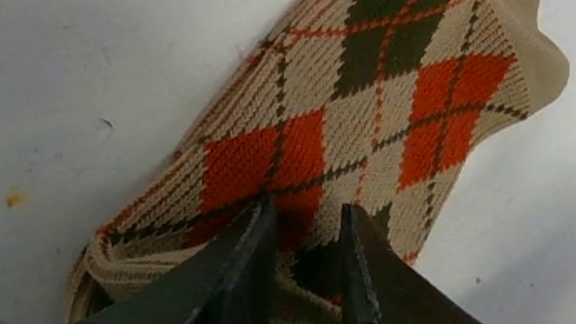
Horizontally, the tan argyle sock at pixel (436, 50) is offset from the gripper to the right.
The distance between the lens and the tan argyle sock at pixel (436, 50) is 7.4 inches.
